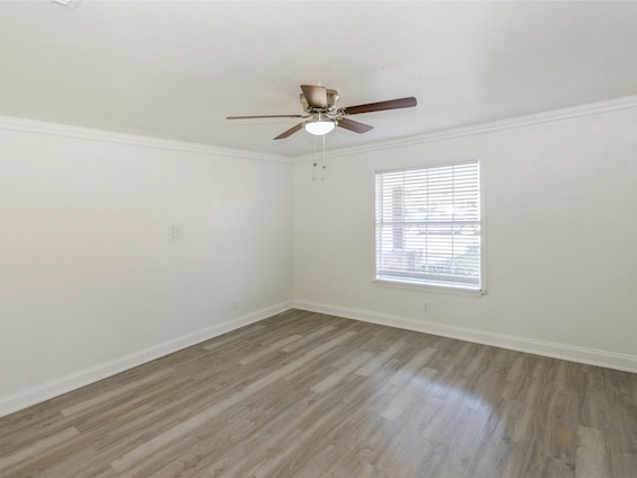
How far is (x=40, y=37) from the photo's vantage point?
1612 mm

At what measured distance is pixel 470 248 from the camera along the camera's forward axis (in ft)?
12.9

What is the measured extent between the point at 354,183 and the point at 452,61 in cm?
266

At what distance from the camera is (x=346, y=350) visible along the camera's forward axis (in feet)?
12.3

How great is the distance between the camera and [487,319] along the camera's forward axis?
151 inches

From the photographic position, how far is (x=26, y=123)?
271 centimetres

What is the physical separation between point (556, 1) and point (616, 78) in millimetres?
1449

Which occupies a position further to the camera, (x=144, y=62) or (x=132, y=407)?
(x=132, y=407)

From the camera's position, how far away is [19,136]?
2698mm

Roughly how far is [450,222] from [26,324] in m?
4.25

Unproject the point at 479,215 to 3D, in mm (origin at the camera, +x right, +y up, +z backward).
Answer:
(1759, 252, -3818)

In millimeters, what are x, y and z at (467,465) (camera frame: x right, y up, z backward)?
(871, -1328, -2044)

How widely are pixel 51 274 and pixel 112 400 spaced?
1.20 metres

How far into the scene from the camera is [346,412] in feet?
8.50

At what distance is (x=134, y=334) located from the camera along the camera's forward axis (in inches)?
136

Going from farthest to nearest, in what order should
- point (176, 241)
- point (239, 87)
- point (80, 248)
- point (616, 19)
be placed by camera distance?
point (176, 241) → point (80, 248) → point (239, 87) → point (616, 19)

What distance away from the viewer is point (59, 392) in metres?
2.90

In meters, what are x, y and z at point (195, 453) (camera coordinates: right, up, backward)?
(-0.78, -1.36, -2.15)

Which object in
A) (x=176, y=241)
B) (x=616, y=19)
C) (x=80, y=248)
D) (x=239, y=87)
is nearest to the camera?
(x=616, y=19)

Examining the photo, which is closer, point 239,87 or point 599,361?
point 239,87

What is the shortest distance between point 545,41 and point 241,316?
4.11 meters

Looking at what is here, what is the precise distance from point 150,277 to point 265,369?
1.56m

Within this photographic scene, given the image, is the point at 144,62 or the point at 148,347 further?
the point at 148,347
